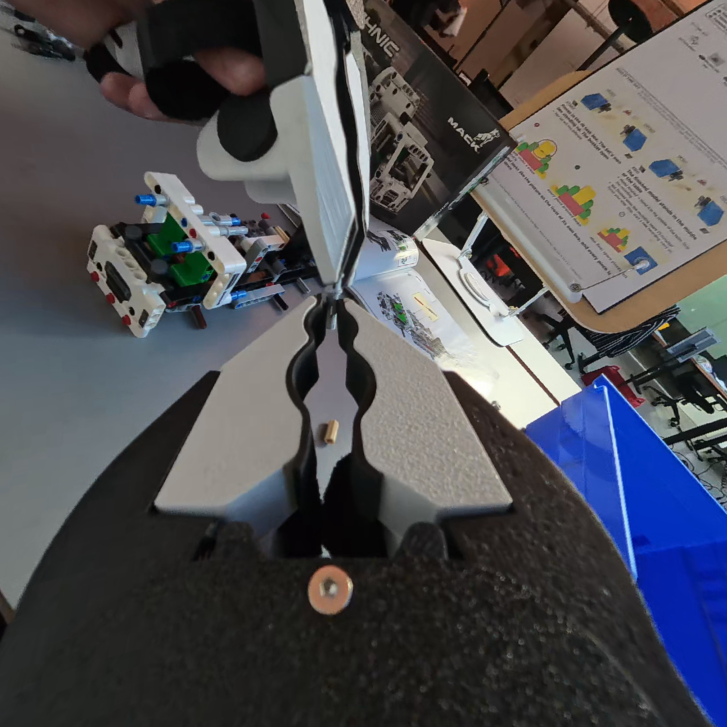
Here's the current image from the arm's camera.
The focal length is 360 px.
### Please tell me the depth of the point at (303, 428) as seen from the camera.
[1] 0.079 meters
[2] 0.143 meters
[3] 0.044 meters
1

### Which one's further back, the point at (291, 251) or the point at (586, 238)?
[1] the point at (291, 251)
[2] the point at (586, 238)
2

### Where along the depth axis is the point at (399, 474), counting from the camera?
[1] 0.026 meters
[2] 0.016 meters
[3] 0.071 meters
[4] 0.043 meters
3

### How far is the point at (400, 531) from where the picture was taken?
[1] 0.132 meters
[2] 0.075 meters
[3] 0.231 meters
2

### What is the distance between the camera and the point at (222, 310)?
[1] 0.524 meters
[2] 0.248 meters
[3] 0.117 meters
2

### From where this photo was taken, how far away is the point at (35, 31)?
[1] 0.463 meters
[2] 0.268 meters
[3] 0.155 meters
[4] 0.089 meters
2

